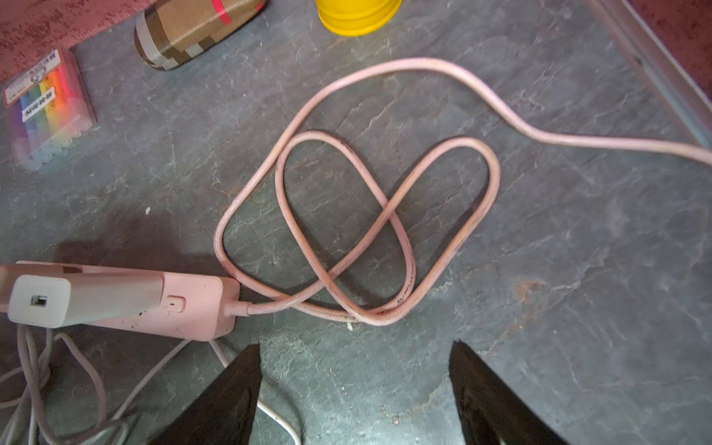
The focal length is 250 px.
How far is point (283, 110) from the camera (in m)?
0.254
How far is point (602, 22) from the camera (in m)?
0.212
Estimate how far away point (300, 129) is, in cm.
24.4
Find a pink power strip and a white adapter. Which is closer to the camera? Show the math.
Pink power strip: pixel (189, 316), depth ≈ 19.0 cm
White adapter: pixel (70, 299), depth ≈ 14.3 cm
Comparison: 14.3 < 19.0
Closer to the camera: white adapter
